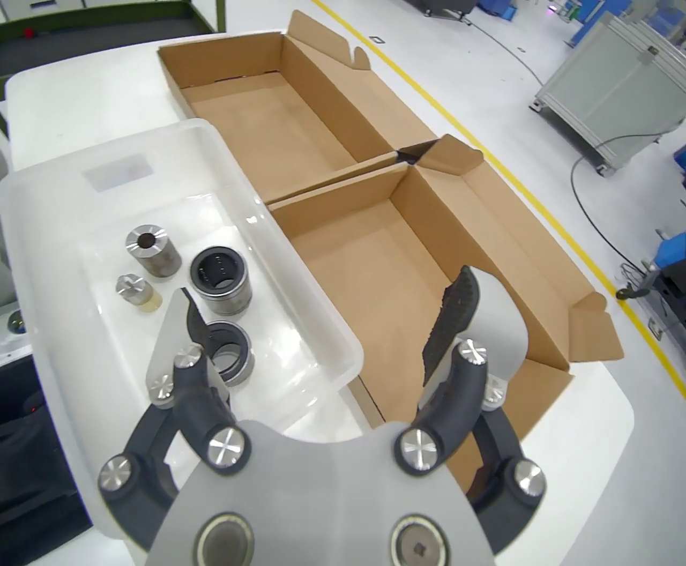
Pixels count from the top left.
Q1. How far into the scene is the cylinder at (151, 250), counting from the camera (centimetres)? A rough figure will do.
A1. around 25 cm

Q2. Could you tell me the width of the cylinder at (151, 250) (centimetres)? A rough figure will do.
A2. around 4 cm

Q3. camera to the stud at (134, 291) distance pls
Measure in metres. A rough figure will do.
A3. around 0.24 m

